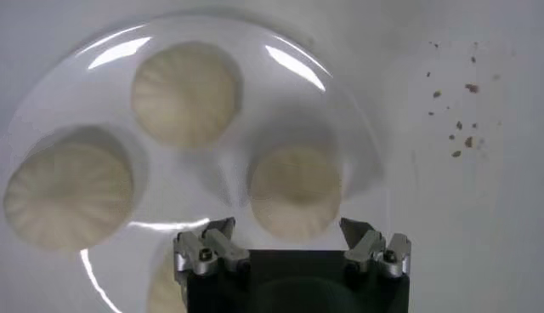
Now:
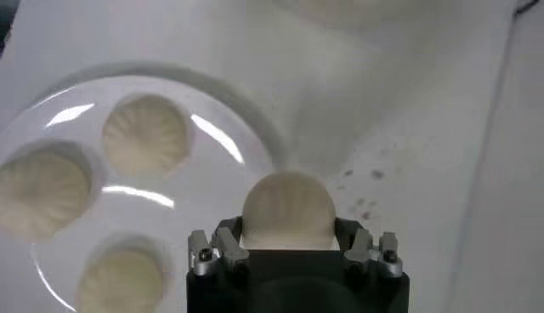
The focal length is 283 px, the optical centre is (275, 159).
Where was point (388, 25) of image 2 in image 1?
out of view
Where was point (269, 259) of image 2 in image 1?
on the gripper
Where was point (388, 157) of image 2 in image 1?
[481, 63]
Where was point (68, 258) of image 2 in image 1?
[127, 269]
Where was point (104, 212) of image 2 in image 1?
[156, 203]
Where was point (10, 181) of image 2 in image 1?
[34, 182]
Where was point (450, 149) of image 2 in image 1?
out of view
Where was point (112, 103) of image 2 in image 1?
[133, 62]
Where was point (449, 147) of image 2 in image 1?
out of view
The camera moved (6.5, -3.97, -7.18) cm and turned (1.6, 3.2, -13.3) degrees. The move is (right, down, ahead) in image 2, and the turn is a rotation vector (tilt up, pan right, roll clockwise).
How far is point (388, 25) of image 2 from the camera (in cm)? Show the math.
In image 1: out of view, so can't triangulate
Estimated depth ≈ 38.4 cm
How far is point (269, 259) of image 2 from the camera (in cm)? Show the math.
In image 1: it moves with the camera, so can't triangulate
Estimated depth ≈ 15.8 cm
